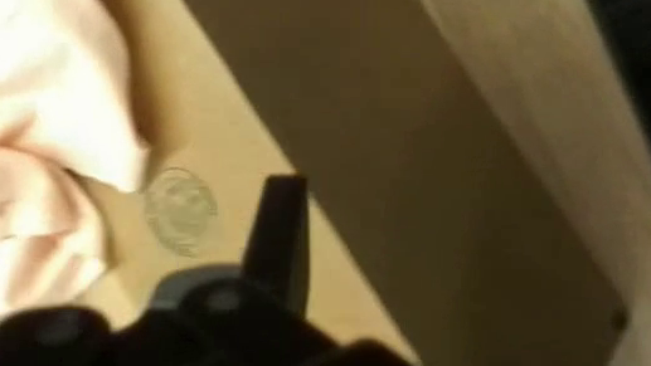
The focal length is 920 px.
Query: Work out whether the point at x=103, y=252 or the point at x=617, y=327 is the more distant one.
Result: The point at x=617, y=327
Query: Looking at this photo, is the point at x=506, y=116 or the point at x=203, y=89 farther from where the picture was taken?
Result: The point at x=506, y=116
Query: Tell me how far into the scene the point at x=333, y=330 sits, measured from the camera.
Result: 491mm
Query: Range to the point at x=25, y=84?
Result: 490mm
